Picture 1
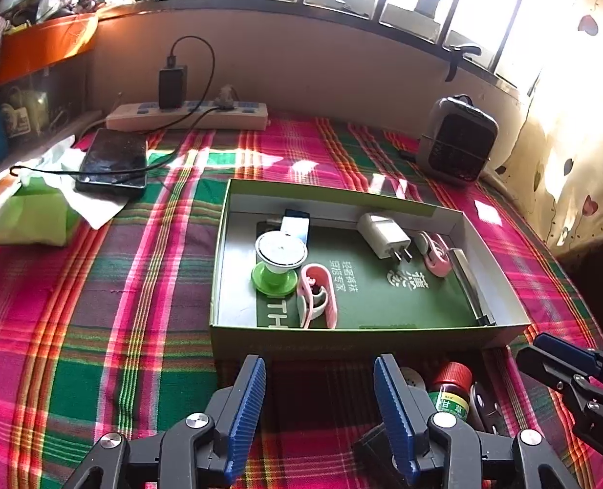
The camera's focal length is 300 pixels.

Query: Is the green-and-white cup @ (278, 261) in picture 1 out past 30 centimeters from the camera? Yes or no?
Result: No
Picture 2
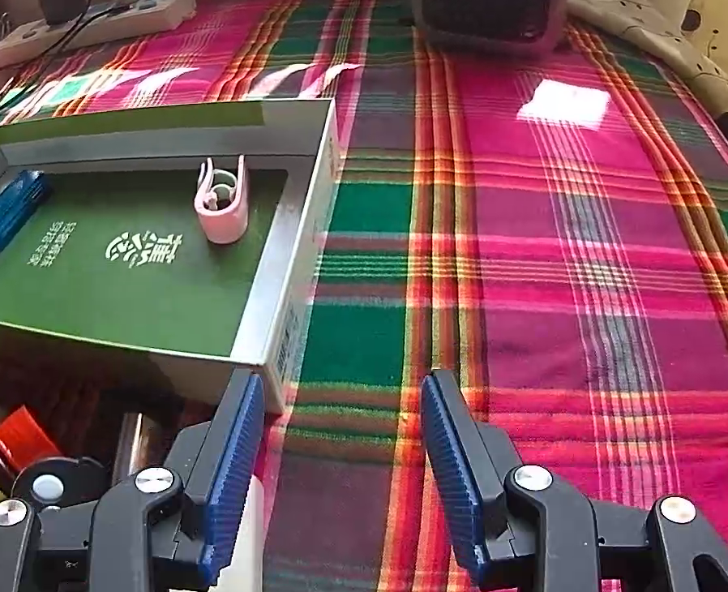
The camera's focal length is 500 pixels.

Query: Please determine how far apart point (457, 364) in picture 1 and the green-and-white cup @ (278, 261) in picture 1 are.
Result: I get 13.1 centimeters.
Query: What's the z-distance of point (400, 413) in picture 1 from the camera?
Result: About 7.5 centimeters from the camera.
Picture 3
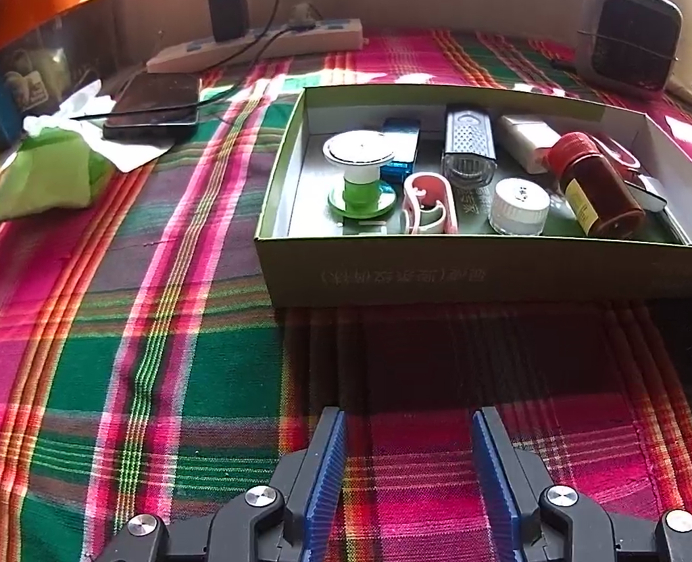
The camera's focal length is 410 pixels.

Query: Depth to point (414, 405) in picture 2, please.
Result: Close to 17.0 centimeters.
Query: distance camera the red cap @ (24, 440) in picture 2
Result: Roughly 13.5 centimeters.
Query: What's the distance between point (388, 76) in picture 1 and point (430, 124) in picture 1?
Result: Around 17.8 centimeters.
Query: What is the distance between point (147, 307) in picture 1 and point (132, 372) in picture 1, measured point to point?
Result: Straight line: 4.7 centimeters.
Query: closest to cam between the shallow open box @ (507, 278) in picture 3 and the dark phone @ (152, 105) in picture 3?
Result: Looks like the shallow open box.
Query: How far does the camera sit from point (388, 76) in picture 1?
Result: About 50.7 centimeters.
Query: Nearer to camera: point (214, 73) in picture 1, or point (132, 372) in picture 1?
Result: Looks like point (132, 372) in picture 1.
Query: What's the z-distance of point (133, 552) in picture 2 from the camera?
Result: Around 6.0 centimeters.
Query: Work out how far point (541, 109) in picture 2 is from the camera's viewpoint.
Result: It's roughly 28.7 centimeters from the lens.
